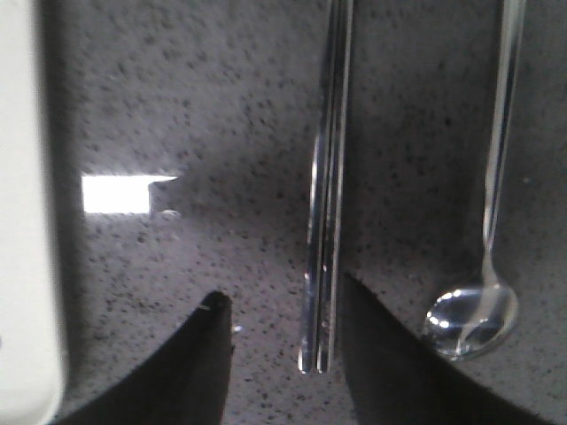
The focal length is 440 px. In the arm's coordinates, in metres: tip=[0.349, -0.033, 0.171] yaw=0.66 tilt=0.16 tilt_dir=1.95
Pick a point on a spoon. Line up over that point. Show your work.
Spoon: at (471, 318)
Where the gripper would land: (283, 254)
Offset right in the image ≈ 0.077 m
Offset up in the image ≈ -0.031 m
Image right, in the arm's axes = (cos(yaw), sin(yaw)) = (cos(0.66), sin(0.66)) = (0.790, 0.613)
Image up, in the arm's axes = (-sin(yaw), cos(yaw)) = (-0.613, 0.790)
Move = offset right × image right + offset up × image up = 0.077 × (0.790, 0.613) + (-0.031) × (-0.613, 0.790) = (0.080, 0.023) m
Goal = tip + move = (0.349, -0.033) + (0.080, 0.023) = (0.429, -0.010) m
Length of the move = √(0.080² + 0.023²) = 0.083 m
Lined up to begin with (within 0.02 m)? 0.083 ≥ 0.02, so no
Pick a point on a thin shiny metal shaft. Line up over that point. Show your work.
Thin shiny metal shaft: at (323, 235)
Where the gripper would land: (283, 254)
Offset right in the image ≈ 0.016 m
Offset up in the image ≈ 0.008 m
Image right, in the arm's axes = (cos(yaw), sin(yaw)) = (cos(0.66), sin(0.66)) = (0.790, 0.613)
Image up, in the arm's axes = (-sin(yaw), cos(yaw)) = (-0.613, 0.790)
Move = offset right × image right + offset up × image up = 0.016 × (0.790, 0.613) + 0.008 × (-0.613, 0.790) = (0.008, 0.016) m
Goal = tip + move = (0.349, -0.033) + (0.008, 0.016) = (0.357, -0.017) m
Length of the move = √(0.008² + 0.016²) = 0.018 m
Lined up to begin with (within 0.02 m)? 0.018 < 0.02, so yes
